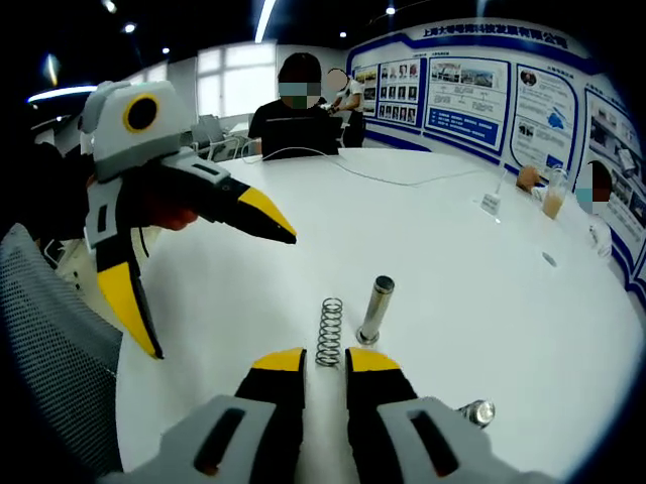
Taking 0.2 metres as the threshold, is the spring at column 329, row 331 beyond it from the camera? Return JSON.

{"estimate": false}

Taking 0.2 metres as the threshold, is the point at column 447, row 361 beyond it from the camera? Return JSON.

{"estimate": false}

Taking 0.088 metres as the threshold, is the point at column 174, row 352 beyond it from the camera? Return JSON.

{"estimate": true}

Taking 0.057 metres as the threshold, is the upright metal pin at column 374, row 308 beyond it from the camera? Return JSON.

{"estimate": true}

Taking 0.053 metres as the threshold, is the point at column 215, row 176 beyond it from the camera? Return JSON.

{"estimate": true}

